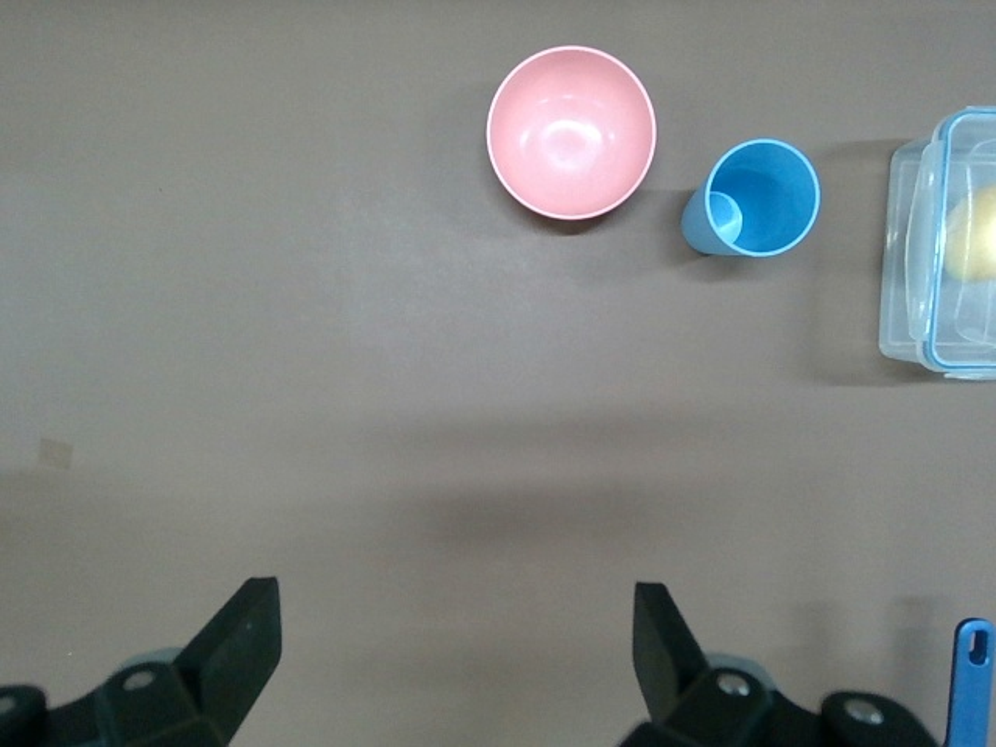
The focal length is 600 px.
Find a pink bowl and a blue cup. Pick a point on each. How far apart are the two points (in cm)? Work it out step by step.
Pink bowl: at (571, 125), depth ≈ 51.6 cm
Blue cup: at (755, 206), depth ≈ 50.4 cm
Offset across the image ≈ 16.9 cm
Depth offset = 51.6 − 50.4 = 1.2 cm
Total distance = √(offset across the image² + depth offset²) = √(16.9² + 1.2²) = 16.9 cm
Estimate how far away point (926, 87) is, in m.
0.524
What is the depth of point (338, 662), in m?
0.566
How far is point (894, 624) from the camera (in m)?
0.563
